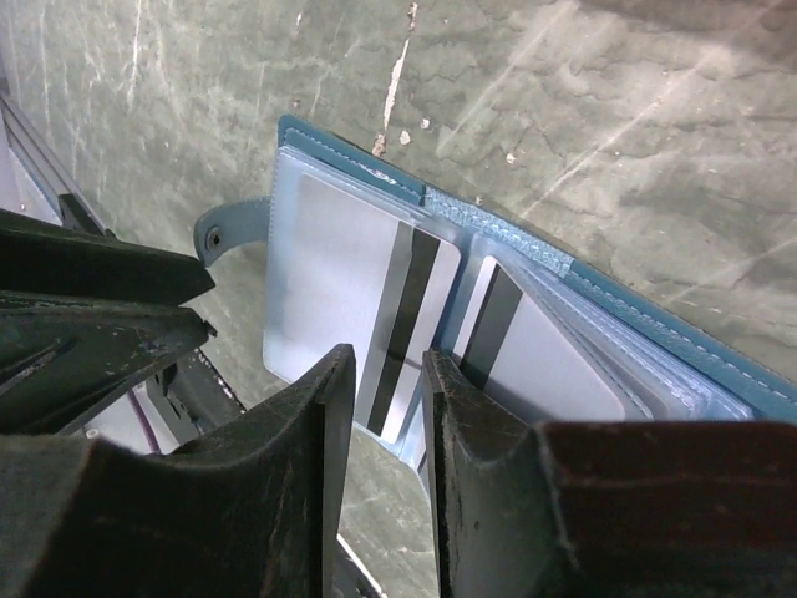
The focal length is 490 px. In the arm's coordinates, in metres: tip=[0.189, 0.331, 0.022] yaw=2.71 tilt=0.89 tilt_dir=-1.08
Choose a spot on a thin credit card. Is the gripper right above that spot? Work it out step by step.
Thin credit card: pixel (364, 279)
Where the gripper would land: (405, 347)
Gap right in the picture ≈ -0.016 m
Gap up in the picture ≈ 0.019 m
Picture right, in the arm's axes = (cos(yaw), sin(yaw)) = (cos(2.71), sin(2.71)) = (-0.908, 0.418)
Picture up, in the arm's axes = (-sin(yaw), cos(yaw)) = (-0.418, -0.908)
Move = gap right × picture right + gap up × picture up = -0.016 × (-0.908, 0.418) + 0.019 × (-0.418, -0.908) = (0.007, -0.024) m
Goal = tip + move = (0.189, 0.331) + (0.007, -0.024) = (0.196, 0.307) m
Length of the move = √(0.007² + (-0.024)²) = 0.025 m
Lined up (within 0.02 m)? 0.025 ≥ 0.02, so no
